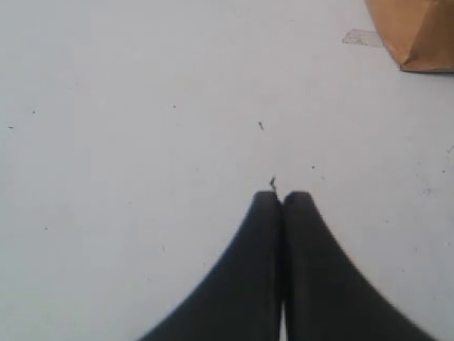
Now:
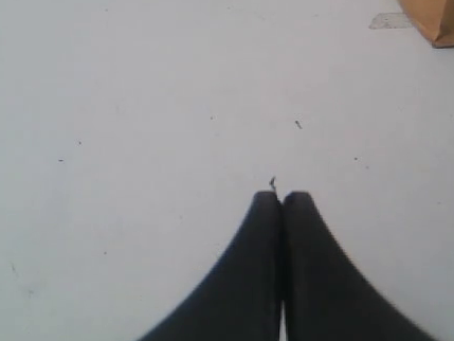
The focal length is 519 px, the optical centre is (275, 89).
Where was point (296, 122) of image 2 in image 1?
[259, 123]
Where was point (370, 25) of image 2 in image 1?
[344, 39]
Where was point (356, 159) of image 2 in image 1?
[313, 168]
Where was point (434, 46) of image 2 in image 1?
[401, 68]
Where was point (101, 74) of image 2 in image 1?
[65, 45]
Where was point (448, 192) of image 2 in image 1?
[397, 212]
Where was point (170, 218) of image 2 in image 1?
[120, 203]
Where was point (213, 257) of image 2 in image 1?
[158, 248]
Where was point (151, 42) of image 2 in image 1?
[123, 21]
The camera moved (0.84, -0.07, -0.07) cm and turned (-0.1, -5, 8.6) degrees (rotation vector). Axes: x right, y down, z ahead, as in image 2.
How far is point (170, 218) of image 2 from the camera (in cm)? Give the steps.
Match in image 1: (120, 203)
Lens distortion: small
With the camera's turn undone = (120, 203) rotated by (0.1, 5, -8.6) degrees = (186, 218)
Shift in x = 186 - 170 = 16 px
Pixels from centre = 186 - 275 = -89 px
Depth = (focal length * move right - pixels from centre * move ahead) / shift = (519 * 0.84 - (-89) * (-0.07)) / 16 = (435.96 - 6.23) / 16 = 429.73 / 16 = 26.9 cm
